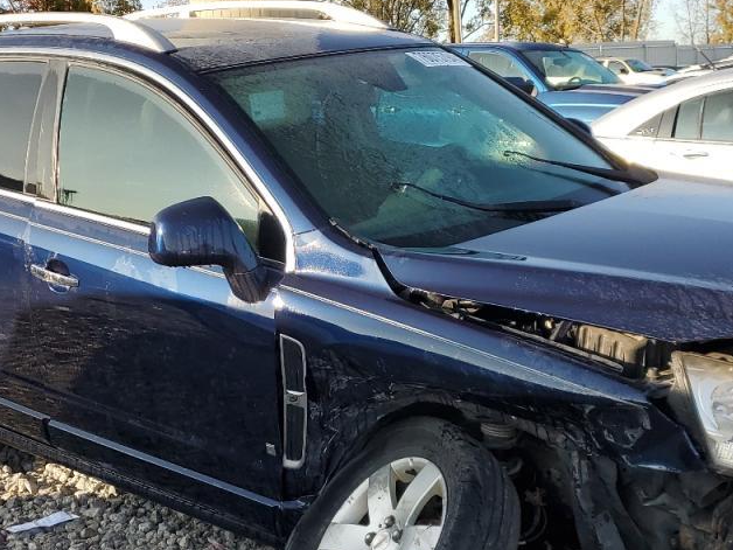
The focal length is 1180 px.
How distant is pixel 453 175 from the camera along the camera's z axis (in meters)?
3.97

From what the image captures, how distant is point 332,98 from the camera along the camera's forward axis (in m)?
4.07

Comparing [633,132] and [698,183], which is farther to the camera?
[633,132]

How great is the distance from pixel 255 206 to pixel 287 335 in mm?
436

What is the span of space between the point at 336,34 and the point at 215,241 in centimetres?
146

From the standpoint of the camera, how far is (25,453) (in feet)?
18.1

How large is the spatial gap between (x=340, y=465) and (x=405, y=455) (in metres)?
0.29

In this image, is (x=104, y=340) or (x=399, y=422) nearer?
(x=399, y=422)

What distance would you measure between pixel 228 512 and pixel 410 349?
3.22ft

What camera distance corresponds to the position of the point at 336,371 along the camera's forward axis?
3449 mm

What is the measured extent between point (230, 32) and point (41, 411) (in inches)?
63.0

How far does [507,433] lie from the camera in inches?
127

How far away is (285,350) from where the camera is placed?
3.53 m

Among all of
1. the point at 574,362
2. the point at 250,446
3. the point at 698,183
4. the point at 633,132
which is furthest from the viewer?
the point at 633,132

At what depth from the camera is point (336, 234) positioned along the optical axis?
353 centimetres

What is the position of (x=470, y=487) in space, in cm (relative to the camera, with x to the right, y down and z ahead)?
(28, 57, 314)

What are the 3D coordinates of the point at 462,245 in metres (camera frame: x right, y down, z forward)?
(0.28, -0.08, 3.49)

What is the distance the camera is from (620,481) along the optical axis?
9.83 feet

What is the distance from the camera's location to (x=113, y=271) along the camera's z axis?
396 cm

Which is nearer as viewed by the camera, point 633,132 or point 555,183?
point 555,183

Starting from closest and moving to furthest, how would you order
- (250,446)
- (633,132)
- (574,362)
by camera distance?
(574,362) < (250,446) < (633,132)

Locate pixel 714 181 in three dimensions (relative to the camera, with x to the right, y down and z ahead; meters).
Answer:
(1.30, -0.34, 4.43)

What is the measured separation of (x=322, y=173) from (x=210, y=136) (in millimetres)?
387
